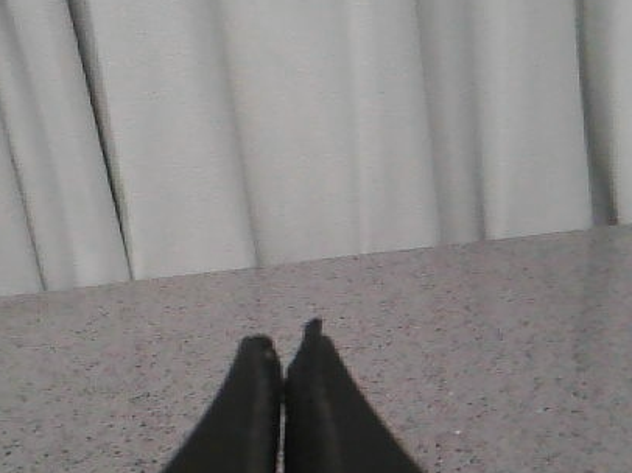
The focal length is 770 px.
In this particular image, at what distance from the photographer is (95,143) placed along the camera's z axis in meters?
0.595

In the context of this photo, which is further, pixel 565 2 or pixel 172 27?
pixel 565 2

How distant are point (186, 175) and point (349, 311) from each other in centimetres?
17.1

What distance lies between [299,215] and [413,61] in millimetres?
162

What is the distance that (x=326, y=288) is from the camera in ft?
1.972

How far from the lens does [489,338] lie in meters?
0.515

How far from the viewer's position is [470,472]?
0.396 meters

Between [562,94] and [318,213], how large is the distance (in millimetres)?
224

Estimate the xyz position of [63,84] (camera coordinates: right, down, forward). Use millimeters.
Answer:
(-191, -114, 566)

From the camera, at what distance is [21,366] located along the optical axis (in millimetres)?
523

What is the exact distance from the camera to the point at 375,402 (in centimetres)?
45.7

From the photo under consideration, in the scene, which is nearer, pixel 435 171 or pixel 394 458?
pixel 394 458

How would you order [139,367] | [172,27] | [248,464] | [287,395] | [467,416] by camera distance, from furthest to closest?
[172,27], [139,367], [467,416], [287,395], [248,464]

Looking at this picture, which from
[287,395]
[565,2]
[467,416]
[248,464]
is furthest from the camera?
[565,2]

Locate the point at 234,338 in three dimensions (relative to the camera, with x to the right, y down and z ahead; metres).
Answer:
(-0.057, 0.070, 0.538)

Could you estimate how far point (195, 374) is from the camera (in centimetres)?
49.8

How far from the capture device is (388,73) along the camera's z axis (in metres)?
0.593

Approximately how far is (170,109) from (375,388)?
0.871 feet

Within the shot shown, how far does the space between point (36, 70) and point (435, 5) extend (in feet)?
1.037

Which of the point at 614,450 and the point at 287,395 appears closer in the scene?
the point at 287,395

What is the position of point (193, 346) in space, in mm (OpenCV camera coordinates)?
(-84, 75, 531)

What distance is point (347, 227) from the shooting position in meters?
0.654

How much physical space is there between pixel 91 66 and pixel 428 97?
27.3 centimetres
